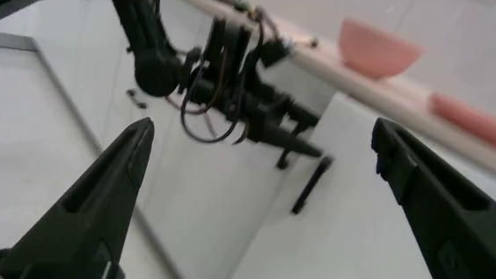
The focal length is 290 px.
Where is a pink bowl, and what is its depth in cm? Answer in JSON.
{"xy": [378, 55], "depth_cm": 45.6}
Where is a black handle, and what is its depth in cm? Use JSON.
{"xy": [132, 93], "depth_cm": 91.6}
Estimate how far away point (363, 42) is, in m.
0.463
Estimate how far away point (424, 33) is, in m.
0.860
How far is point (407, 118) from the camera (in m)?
0.366
